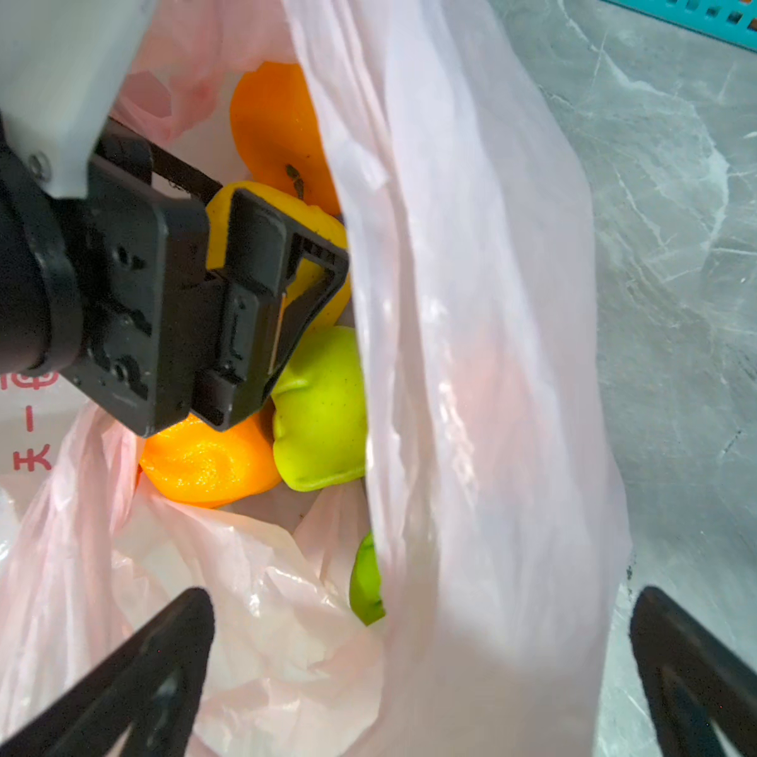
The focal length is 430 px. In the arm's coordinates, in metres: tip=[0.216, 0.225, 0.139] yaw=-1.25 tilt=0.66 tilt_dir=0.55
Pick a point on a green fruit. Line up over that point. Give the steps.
Green fruit: pixel (322, 412)
Spot straight below the gripper: (460, 514)
Offset right in the picture ≈ -0.050 m
Offset up in the picture ≈ 0.046 m
Picture right, in the arm's axes = (cos(yaw), sin(yaw)) = (cos(-1.25), sin(-1.25)) = (0.315, -0.949)
Picture up, in the arm's axes = (-sin(yaw), cos(yaw)) = (0.949, 0.315)
Move = offset right × picture right + offset up × picture up = -0.050 × (0.315, -0.949) + 0.046 × (0.949, 0.315) = (0.028, 0.062) m
Goal = tip + move = (0.216, 0.225) + (0.028, 0.062) = (0.244, 0.287) m
Length of the move = √(0.028² + 0.062²) = 0.068 m
Lined up before the move (within 0.02 m)? 0.068 ≥ 0.02, so no
